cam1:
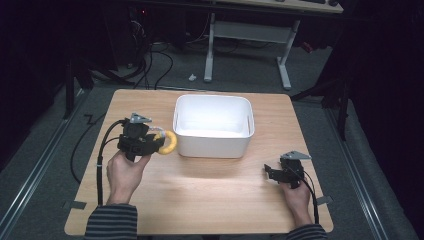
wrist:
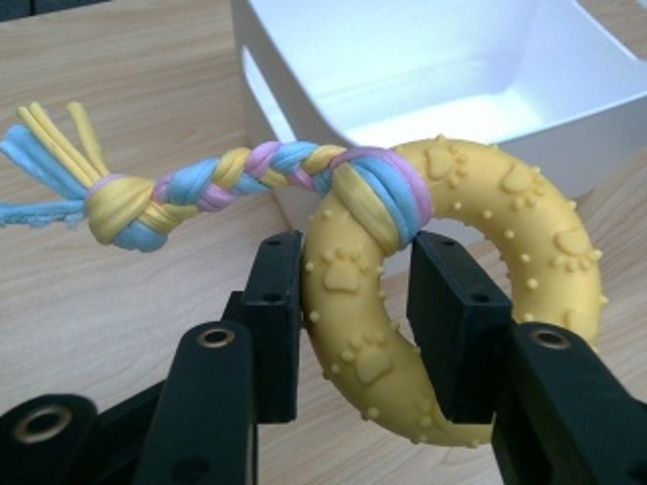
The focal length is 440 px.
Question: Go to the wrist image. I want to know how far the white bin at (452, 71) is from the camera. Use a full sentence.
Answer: From where the picture was taken, the white bin at (452, 71) is about 39.3cm away.

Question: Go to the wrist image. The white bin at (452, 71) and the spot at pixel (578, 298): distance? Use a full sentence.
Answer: The segment joining the white bin at (452, 71) and the spot at pixel (578, 298) has a length of 35.8cm.

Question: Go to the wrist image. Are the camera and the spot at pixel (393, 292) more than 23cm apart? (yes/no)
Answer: yes

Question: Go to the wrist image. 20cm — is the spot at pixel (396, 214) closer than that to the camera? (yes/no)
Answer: yes

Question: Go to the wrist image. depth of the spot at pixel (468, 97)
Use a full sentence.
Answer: The distance between the camera and the spot at pixel (468, 97) comes out to 38.7cm.

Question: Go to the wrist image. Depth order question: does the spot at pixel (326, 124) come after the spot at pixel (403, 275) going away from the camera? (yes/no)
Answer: no

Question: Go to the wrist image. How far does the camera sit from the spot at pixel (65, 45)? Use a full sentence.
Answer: The distance from the camera to the spot at pixel (65, 45) is 37.1cm.

